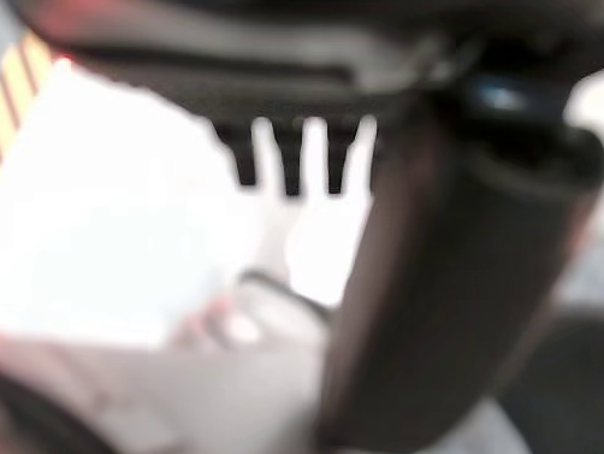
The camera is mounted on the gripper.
<question>I'd like the distance from the camera to the spot at (471,115).</question>
<answer>2.0 in</answer>
<question>The spot at (343,425) vs the spot at (540,57): is the first one farther from the camera? Reply YES or NO.</question>
<answer>YES</answer>
<question>From where the camera sits, does the spot at (426,284) lie nearer than the spot at (214,420)? Reply YES or NO.</question>
<answer>YES</answer>
<question>Let me know the depth of the spot at (53,365).</question>
<answer>3.4 in</answer>
<question>From the camera, how far is the spot at (385,393)?</question>
<answer>3.4 in</answer>
<question>what's the real distance the spot at (343,425) to the spot at (385,393)</question>
<answer>1.0 in</answer>
<question>Distance from the spot at (540,57) to the spot at (214,420)?</question>
<answer>4.1 in</answer>
